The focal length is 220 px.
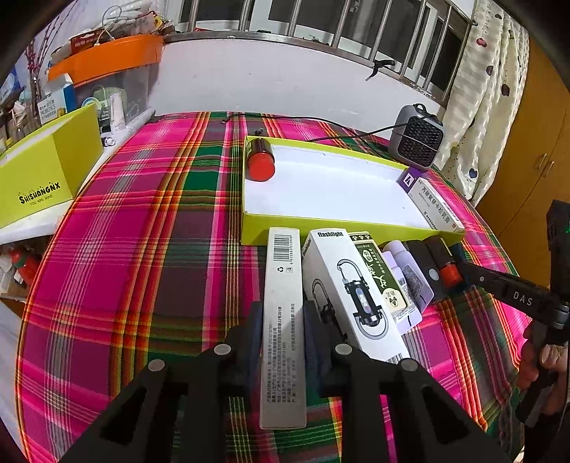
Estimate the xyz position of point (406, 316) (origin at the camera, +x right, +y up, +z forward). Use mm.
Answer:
(102, -55, 153)

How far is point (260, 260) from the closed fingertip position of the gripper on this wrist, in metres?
0.053

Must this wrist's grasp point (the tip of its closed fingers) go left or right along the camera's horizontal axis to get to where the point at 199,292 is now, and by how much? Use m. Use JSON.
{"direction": "left", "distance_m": 0.059}

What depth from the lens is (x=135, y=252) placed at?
0.154 m

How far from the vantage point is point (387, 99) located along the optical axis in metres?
0.575

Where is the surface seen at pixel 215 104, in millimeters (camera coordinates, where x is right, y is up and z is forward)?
(-197, 427, 517)

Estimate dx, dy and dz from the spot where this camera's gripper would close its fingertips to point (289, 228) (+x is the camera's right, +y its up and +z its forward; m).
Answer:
(0.005, 0.050, 0.023)

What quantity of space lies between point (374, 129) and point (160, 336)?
85.6cm

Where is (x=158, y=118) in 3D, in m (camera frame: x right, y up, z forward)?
(-0.283, 0.300, 0.371)

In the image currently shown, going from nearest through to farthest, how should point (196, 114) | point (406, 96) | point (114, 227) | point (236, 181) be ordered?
point (114, 227) → point (236, 181) → point (196, 114) → point (406, 96)

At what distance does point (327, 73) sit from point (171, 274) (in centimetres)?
69.4

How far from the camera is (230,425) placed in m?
0.094

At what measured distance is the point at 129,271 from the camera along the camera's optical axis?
0.142 metres

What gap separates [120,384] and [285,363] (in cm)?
11.0

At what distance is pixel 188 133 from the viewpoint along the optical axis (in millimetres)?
318

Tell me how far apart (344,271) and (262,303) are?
52mm

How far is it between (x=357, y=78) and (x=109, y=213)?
2.455 ft

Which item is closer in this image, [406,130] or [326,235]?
[326,235]

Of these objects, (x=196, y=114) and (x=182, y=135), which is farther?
(x=196, y=114)

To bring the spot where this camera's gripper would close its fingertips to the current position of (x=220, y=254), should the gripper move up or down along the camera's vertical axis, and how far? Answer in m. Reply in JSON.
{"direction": "up", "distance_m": 0.031}

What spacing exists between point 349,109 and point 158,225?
0.706 m

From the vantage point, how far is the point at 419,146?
0.359m

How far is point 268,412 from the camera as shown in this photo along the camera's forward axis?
7.4 centimetres

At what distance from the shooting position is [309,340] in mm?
92

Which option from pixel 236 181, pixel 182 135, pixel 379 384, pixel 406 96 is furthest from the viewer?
pixel 406 96

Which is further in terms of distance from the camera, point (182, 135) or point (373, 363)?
point (182, 135)

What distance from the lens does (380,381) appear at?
0.208 feet
